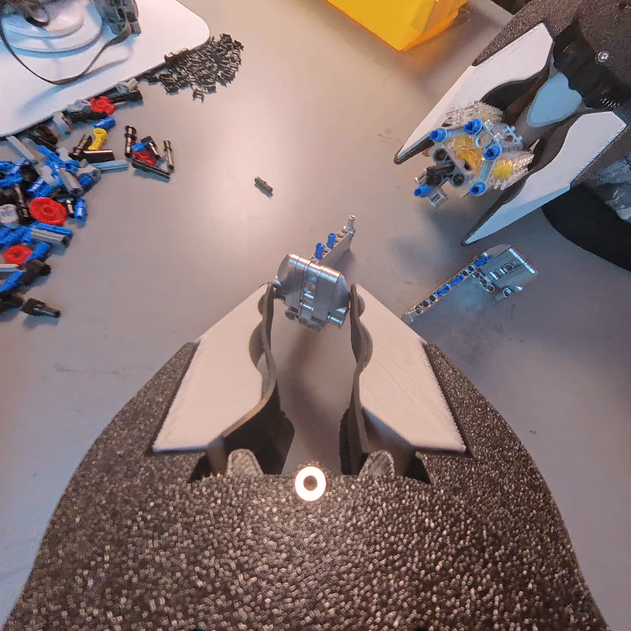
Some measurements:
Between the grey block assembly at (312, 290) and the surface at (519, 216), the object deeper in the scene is the surface at (519, 216).
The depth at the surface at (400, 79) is 30 cm.
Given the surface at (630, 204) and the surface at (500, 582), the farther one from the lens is the surface at (630, 204).
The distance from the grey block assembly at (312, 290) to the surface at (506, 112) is 22 cm.
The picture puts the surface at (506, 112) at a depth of 20 cm.
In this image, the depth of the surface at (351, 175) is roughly 24 cm.
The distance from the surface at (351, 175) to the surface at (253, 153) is 9 cm.
